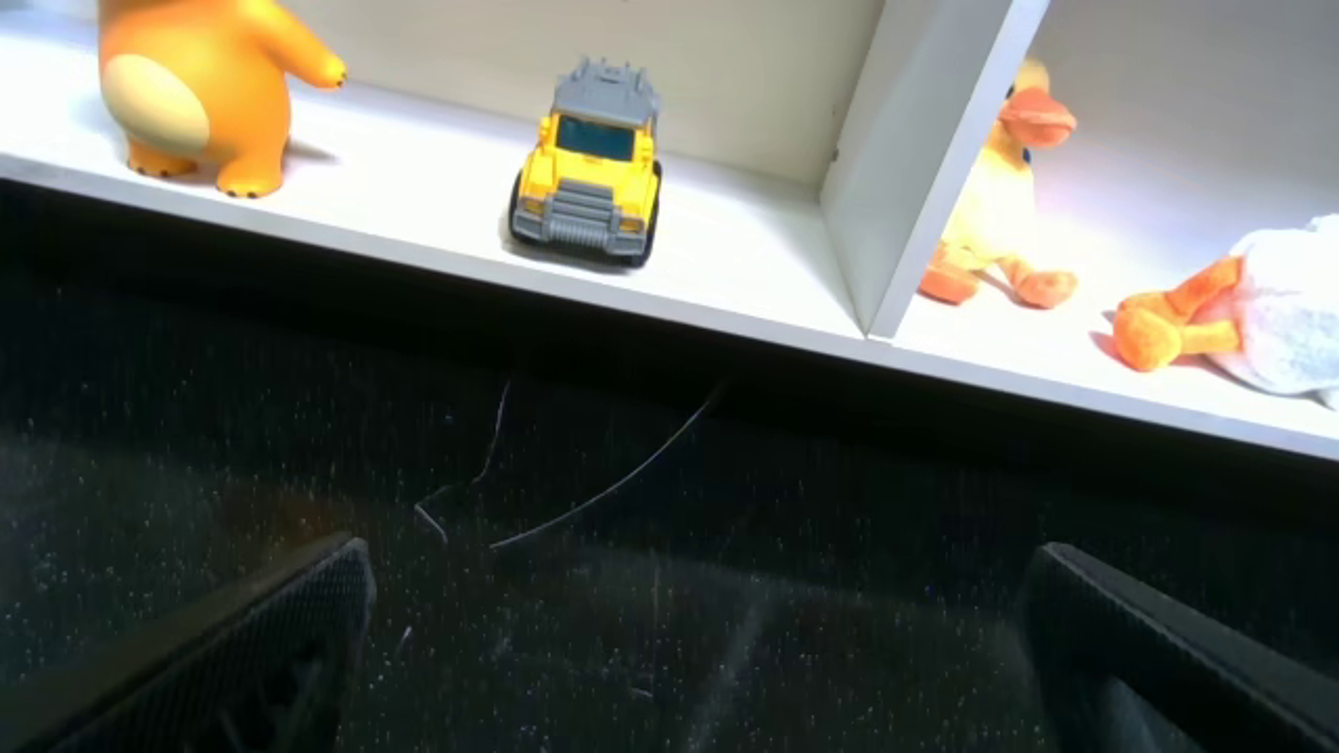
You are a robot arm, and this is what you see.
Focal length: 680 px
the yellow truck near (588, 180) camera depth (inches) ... 11
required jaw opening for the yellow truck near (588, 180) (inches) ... 2
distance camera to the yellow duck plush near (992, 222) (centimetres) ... 35
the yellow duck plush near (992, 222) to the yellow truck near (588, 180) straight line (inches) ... 8
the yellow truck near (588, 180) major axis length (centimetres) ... 8
